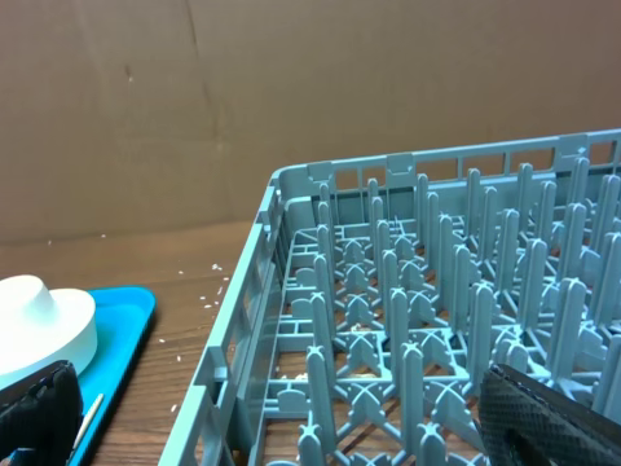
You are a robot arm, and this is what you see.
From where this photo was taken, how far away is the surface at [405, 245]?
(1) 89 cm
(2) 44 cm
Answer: (2)
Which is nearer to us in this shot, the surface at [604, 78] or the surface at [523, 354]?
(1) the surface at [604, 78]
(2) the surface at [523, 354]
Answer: (2)
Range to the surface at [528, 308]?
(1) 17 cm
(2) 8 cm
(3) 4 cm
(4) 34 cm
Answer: (4)
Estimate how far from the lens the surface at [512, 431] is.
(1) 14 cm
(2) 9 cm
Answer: (2)
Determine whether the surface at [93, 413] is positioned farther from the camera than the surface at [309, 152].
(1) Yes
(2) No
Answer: (2)
